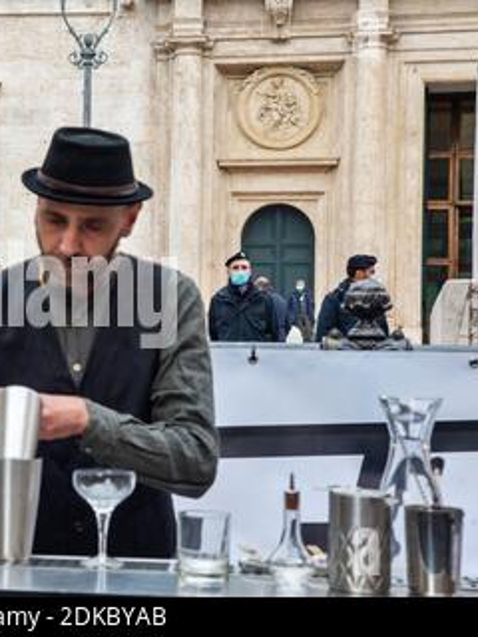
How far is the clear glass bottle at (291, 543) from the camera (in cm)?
271.5
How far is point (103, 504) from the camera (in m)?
2.891
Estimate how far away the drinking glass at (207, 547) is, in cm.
264.8
